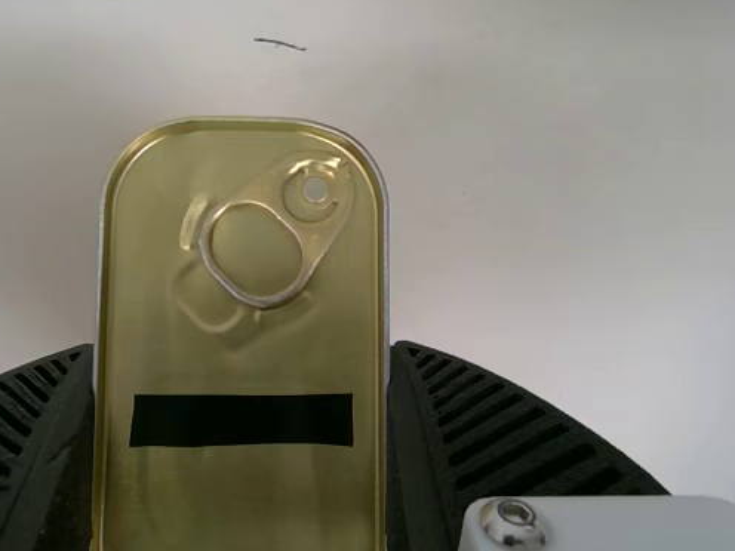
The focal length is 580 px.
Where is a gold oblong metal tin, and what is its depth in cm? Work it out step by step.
Pixel: (246, 545)
Opposite edges: (95, 381), (384, 386)
Apparent span = sqrt((384 - 95)^2 + (386 - 381)^2) = 289 px
Real span: about 5.7 cm
Distance from the camera = focal length * real span / apparent span = 580 * 5.7 / 289 = 11.4 cm
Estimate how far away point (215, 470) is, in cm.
11.3
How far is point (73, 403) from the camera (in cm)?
10.4
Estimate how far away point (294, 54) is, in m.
0.252
